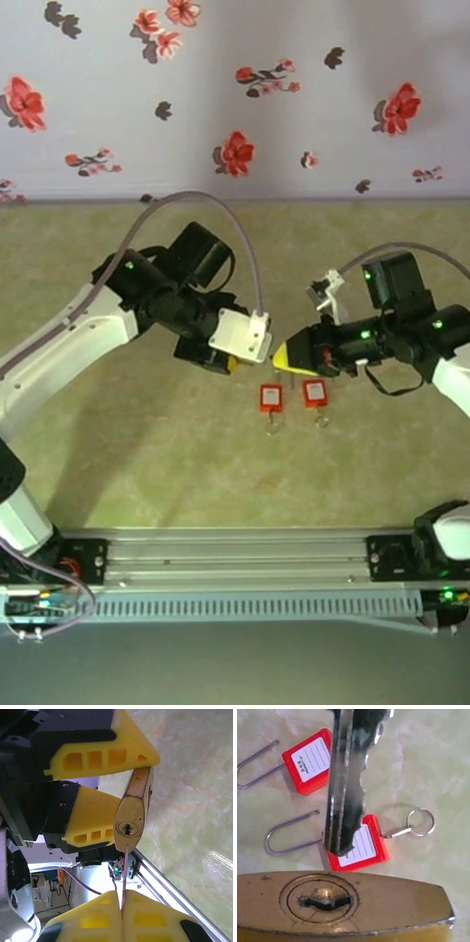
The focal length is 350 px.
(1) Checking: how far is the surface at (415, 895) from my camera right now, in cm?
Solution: around 6.4 centimeters
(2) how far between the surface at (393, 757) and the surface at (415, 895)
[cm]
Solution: around 24.9 centimeters
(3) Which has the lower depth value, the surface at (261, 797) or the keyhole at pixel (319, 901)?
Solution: the keyhole at pixel (319, 901)
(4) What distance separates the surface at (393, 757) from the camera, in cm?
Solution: around 30.3 centimeters
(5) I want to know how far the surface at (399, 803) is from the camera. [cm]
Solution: around 29.8 centimeters
